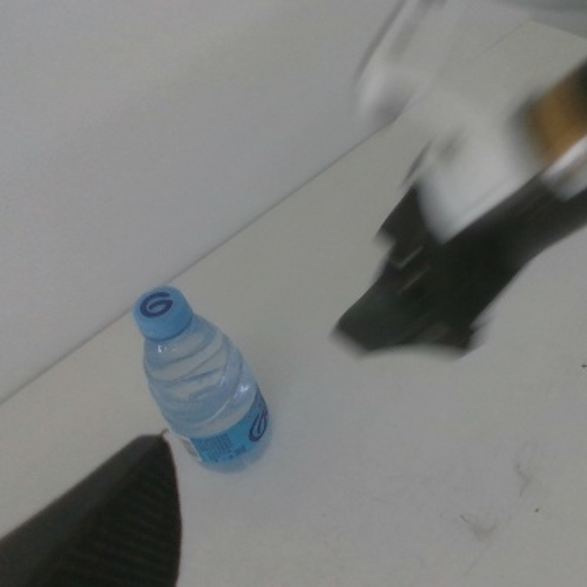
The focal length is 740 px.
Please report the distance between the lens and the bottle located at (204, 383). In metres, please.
0.471 m.

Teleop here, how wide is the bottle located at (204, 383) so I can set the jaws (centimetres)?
6.1 cm.

